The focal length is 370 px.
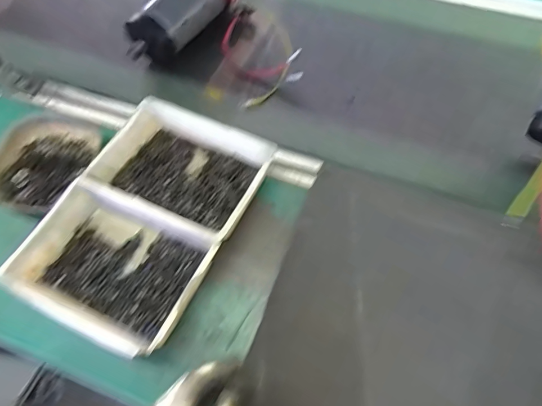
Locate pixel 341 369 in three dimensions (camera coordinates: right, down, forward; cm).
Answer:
(7.9, 18.3, 41.3)

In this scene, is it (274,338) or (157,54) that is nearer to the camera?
(274,338)

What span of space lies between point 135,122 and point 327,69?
30.4cm

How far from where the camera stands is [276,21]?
2.063 ft

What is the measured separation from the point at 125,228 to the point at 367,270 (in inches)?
12.34

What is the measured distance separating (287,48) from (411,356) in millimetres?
493

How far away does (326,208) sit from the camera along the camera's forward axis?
0.46 meters

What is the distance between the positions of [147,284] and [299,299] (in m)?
0.18

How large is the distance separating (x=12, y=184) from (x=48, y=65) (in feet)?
0.71

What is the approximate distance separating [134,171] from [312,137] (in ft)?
0.82

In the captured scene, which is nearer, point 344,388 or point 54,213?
point 344,388

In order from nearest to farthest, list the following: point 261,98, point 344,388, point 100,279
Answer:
point 344,388
point 100,279
point 261,98

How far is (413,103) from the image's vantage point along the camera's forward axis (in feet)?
1.81

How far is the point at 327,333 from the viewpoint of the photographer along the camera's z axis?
0.43 m

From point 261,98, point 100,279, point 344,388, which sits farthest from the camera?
point 261,98

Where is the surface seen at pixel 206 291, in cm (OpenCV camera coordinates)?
(-7.5, 10.4, 45.3)

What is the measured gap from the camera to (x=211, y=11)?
2.031 feet

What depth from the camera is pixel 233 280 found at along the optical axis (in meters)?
0.45

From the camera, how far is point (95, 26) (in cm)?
67.2

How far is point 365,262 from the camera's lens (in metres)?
0.44

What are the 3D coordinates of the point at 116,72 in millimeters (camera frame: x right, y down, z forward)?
(-281, -239, 695)

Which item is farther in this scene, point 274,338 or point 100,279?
point 100,279

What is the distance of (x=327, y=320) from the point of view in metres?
0.43
